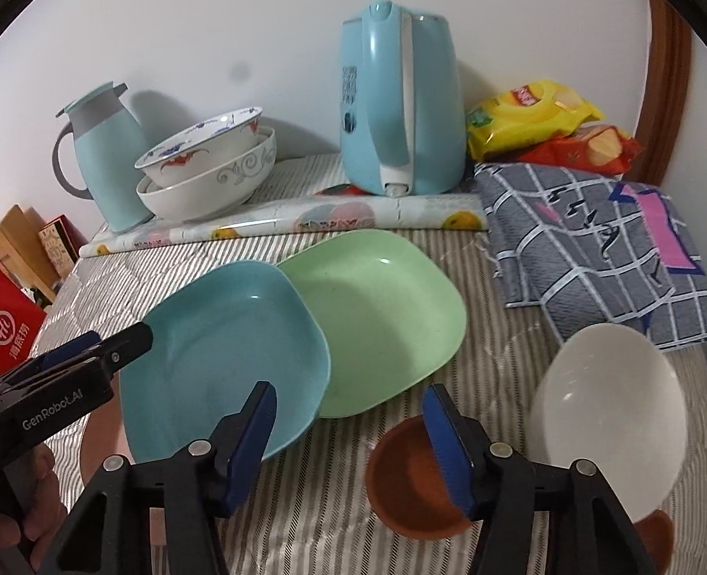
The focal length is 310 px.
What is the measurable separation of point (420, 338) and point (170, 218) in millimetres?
308

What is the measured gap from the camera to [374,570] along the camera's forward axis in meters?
0.121

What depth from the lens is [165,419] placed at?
0.527 feet

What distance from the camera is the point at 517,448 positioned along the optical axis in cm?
15.7

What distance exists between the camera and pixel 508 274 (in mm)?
221

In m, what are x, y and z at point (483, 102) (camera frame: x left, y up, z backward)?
(-0.166, 0.242, -0.320)

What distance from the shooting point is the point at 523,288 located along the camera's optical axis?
213 millimetres

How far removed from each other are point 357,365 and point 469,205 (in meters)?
0.176

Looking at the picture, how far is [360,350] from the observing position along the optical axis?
219mm

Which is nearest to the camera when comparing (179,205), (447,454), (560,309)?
(447,454)

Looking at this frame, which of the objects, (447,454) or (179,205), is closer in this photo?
(447,454)

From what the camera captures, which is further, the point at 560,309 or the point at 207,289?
the point at 207,289

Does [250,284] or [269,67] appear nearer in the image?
[250,284]

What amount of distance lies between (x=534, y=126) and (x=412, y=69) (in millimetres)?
158

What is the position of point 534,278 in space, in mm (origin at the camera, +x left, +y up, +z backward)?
(-128, 8, -191)

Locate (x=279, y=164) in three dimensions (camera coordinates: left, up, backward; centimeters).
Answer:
(11.0, 18.7, -42.9)

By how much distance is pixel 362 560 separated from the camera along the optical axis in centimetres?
12.6

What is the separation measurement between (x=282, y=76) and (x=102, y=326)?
15.61 inches

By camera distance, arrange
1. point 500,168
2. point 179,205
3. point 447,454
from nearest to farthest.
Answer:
1. point 447,454
2. point 500,168
3. point 179,205

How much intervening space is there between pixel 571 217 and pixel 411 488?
24.4 centimetres

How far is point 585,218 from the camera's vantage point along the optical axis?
21.1 centimetres

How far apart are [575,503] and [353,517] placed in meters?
0.142

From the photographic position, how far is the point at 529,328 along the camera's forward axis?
21.2cm
